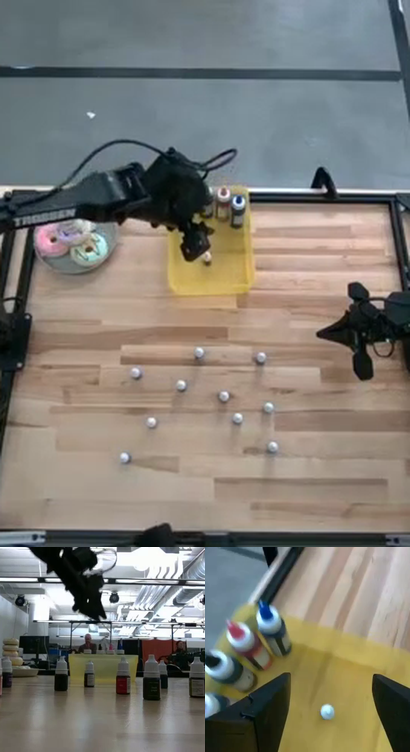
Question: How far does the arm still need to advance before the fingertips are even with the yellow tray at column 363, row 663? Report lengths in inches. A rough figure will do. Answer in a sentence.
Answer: Ignoring sideways offset, the yellow tray at column 363, row 663 is ahead of the fingertips along the tool axis by 7 inches.

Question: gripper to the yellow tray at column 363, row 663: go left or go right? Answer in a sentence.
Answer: In this image, the yellow tray at column 363, row 663 sits on the gripper's right.

